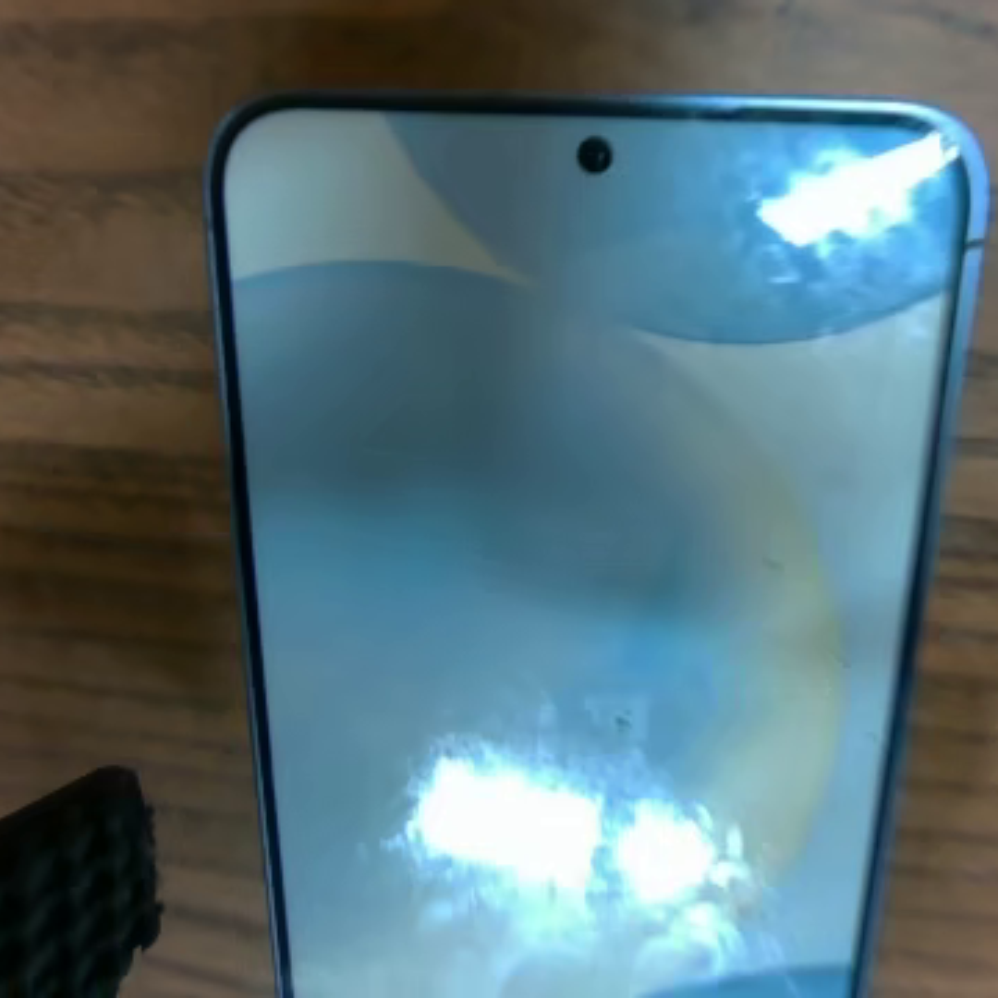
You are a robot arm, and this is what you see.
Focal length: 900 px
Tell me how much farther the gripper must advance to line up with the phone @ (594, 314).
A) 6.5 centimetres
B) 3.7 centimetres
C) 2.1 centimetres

C

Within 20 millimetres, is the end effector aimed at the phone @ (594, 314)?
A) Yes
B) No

B

